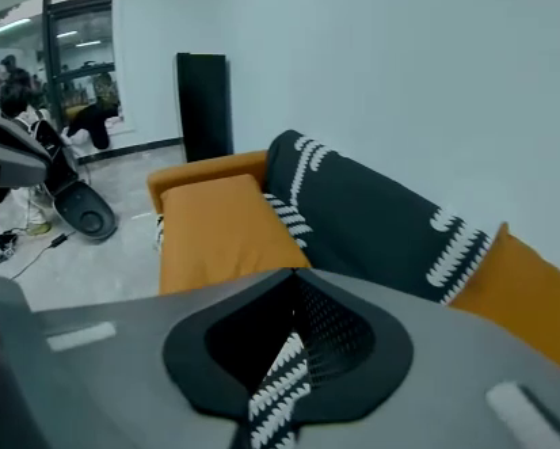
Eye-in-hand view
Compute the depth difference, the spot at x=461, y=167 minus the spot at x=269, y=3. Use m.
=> -0.289
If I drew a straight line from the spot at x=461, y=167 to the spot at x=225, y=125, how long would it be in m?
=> 1.668
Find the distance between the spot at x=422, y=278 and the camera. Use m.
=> 0.450
